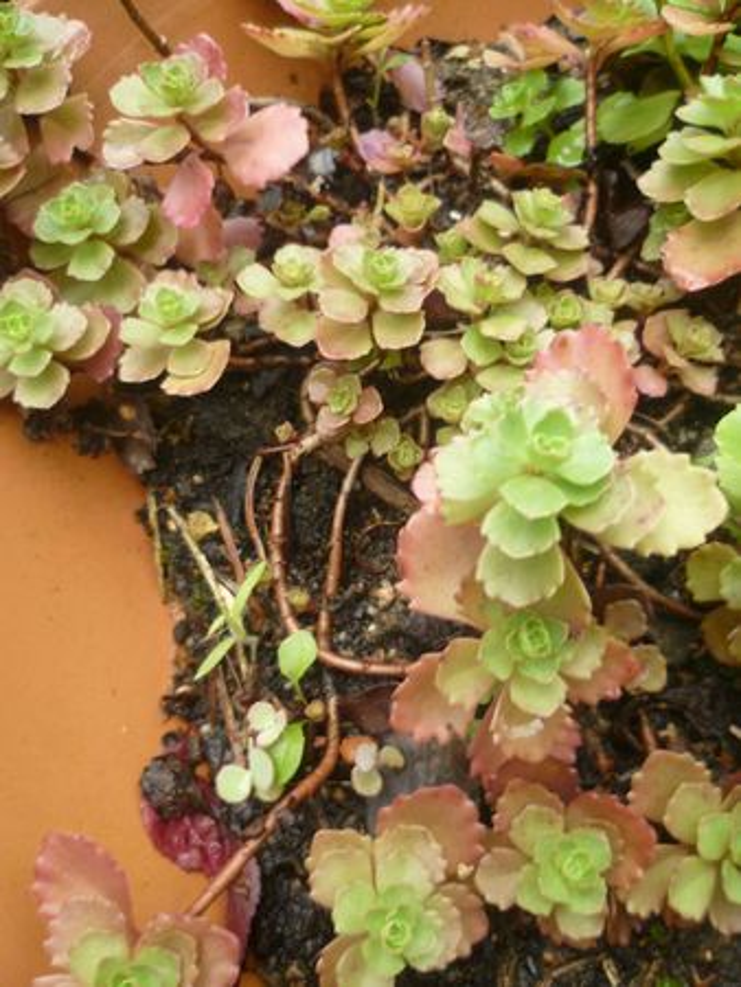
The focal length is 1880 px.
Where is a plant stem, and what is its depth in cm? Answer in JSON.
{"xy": [277, 810], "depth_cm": 34.5}
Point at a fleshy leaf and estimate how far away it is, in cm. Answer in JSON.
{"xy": [439, 821], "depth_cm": 32.7}
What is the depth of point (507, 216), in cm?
38.3
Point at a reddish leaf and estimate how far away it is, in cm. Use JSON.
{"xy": [437, 562], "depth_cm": 31.4}
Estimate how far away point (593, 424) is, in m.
0.304
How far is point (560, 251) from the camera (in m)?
0.381
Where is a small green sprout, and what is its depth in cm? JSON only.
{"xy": [531, 235], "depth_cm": 37.8}
